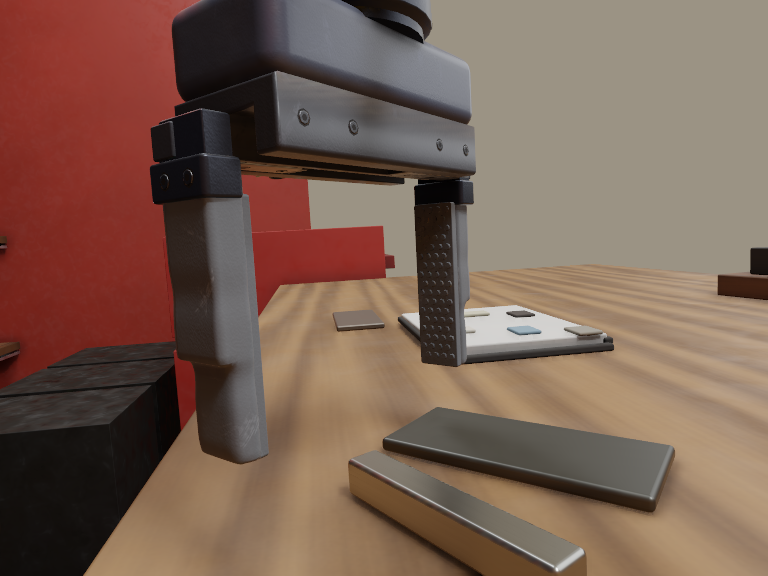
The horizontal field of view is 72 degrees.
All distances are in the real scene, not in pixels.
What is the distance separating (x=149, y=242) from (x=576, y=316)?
202.6 cm

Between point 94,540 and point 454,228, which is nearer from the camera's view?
point 454,228

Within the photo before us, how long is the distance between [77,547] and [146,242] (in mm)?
1393

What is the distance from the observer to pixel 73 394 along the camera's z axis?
1.26m

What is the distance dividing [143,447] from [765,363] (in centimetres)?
123.3

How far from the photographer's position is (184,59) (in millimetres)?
155

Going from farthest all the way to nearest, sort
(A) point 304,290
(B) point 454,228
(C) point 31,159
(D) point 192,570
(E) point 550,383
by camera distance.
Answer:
(C) point 31,159 > (A) point 304,290 > (E) point 550,383 > (B) point 454,228 > (D) point 192,570

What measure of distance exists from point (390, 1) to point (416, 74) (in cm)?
2.7

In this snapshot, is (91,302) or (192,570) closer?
(192,570)

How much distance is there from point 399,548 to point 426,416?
101mm

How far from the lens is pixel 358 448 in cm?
24.0

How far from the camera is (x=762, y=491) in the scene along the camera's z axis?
7.20 inches

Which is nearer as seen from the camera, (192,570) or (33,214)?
(192,570)

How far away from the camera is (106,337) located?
2.20 metres

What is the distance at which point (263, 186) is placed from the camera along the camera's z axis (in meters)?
2.23

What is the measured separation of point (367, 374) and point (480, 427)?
0.14 meters

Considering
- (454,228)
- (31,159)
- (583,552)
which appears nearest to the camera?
(583,552)

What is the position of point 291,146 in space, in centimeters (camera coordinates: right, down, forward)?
(-2.4, -3.7, 14.0)

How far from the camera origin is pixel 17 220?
6.936 feet

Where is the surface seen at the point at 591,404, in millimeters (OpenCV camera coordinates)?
(111, 62, 281)

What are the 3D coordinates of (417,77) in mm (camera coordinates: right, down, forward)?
(12, -74, 185)

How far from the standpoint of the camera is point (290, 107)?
139mm

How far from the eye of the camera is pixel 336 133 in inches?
6.04
